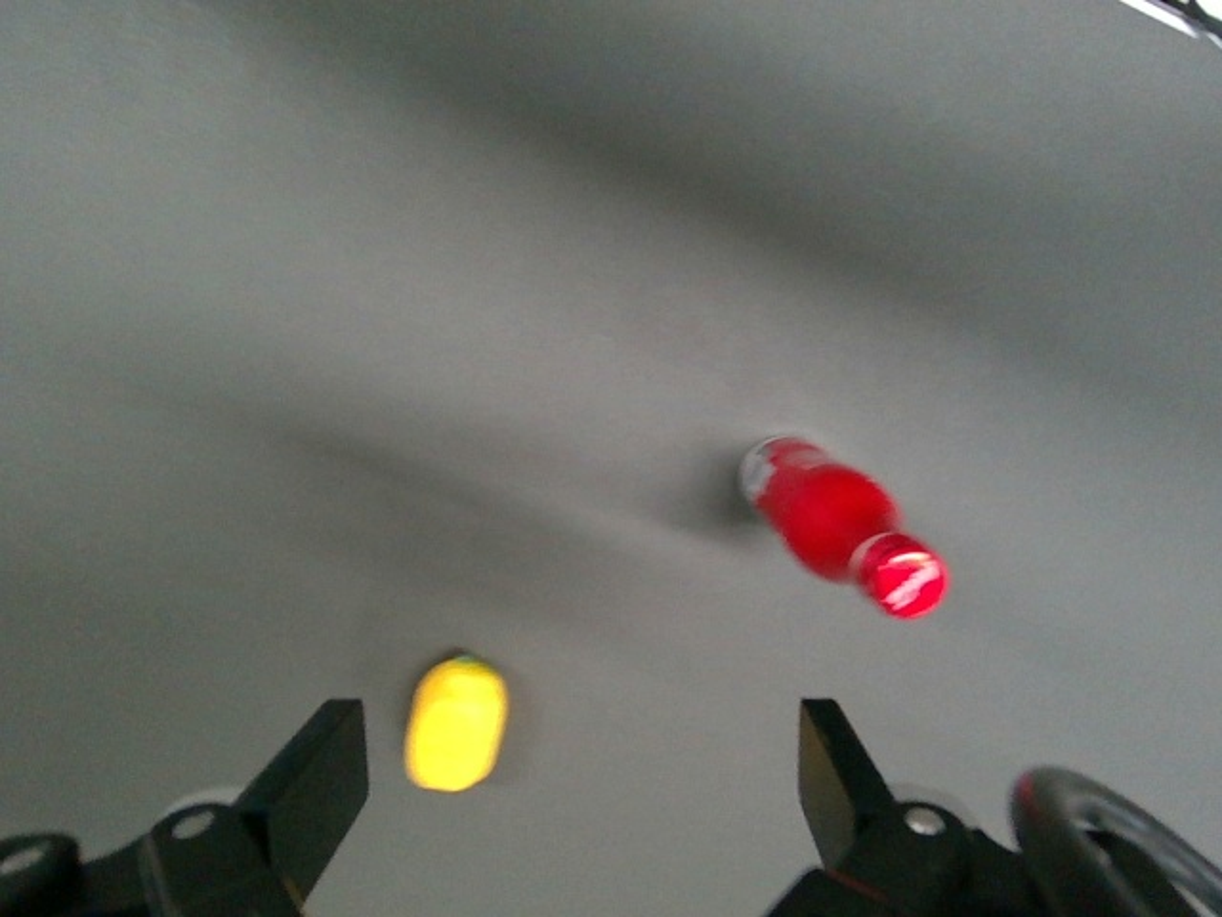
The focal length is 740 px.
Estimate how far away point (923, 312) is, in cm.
42.9
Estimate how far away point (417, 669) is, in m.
0.443
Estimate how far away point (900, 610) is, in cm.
25.8
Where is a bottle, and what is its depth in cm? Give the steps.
Pixel: (837, 520)
Edge pixels: (806, 565), (881, 490)
Size in pixels = √((881 − 806)² + (565 − 490)²) = 106 px
True size ≈ 4.5 cm
Depth = focal length × true size / size in pixels = 740 × 4.5 / 106 = 31.4 cm
